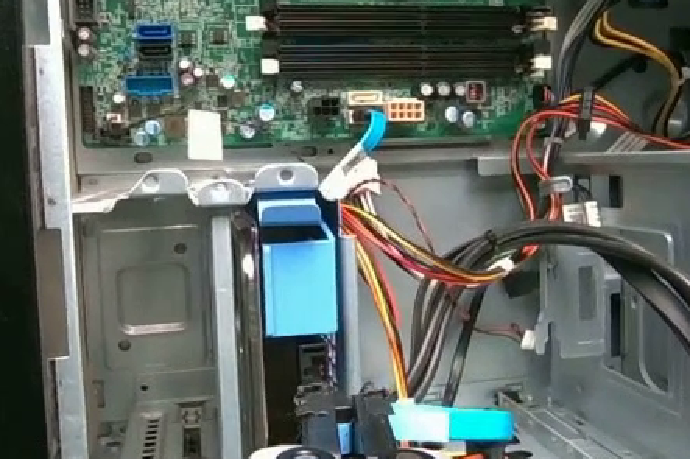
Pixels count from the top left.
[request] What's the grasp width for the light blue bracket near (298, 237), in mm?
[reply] ~21 mm
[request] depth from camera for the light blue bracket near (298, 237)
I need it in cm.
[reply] ~17.8 cm
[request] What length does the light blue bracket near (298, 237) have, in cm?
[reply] ~3.9 cm
